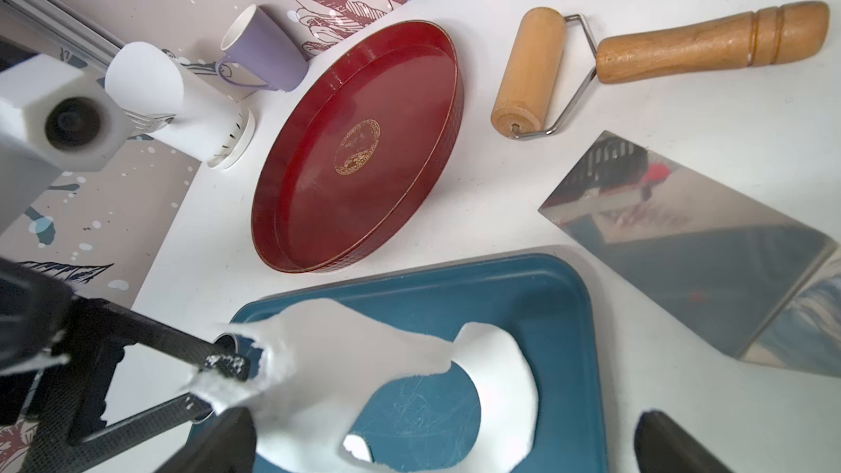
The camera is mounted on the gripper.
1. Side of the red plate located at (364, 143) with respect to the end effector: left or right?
Left.
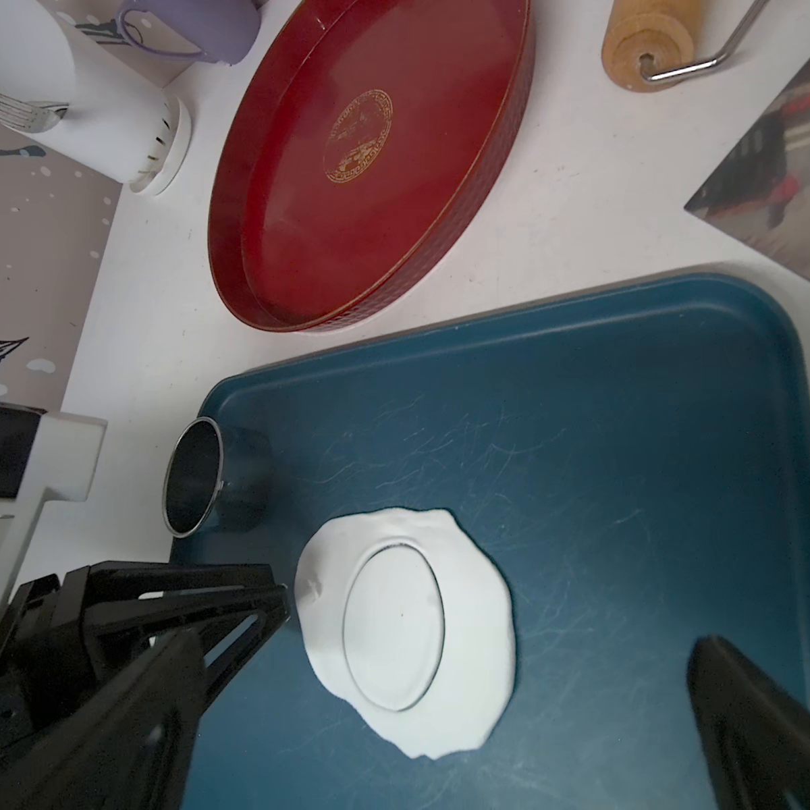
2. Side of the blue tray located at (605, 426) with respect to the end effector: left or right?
Right.
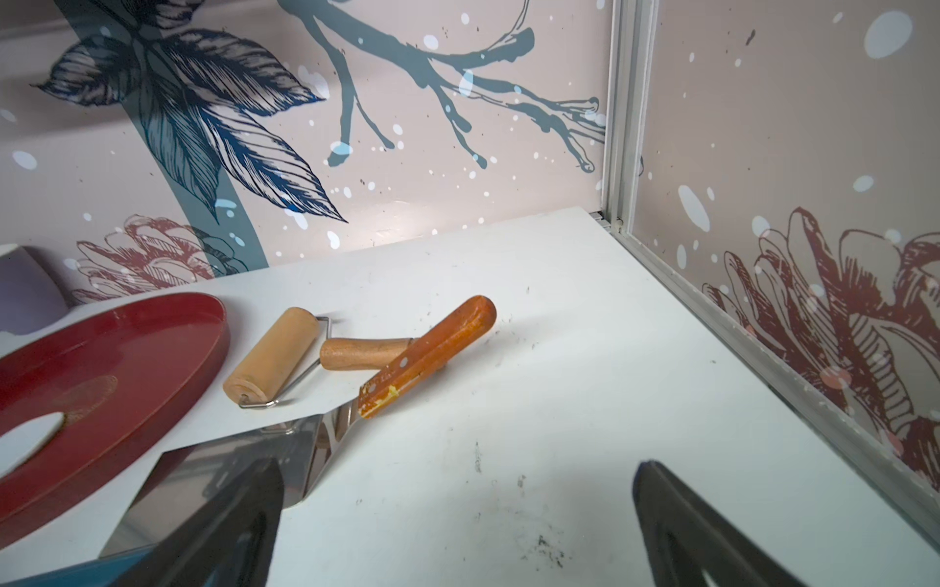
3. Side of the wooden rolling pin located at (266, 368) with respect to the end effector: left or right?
Left.
